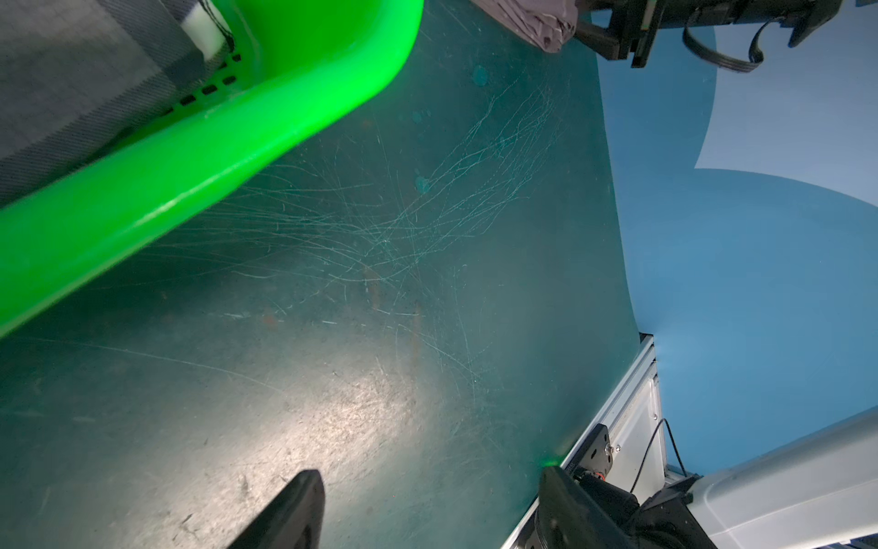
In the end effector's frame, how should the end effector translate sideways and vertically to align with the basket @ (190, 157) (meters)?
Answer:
Left 0.063 m, up 0.079 m
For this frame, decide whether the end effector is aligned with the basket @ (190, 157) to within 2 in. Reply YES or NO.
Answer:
NO
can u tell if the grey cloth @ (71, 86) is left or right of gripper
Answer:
Left
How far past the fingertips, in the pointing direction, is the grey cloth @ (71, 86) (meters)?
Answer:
0.066 m
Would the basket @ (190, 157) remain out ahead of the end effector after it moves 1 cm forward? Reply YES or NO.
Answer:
YES
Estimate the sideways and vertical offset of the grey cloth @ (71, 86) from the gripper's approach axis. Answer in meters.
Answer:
Left 0.130 m, up 0.097 m
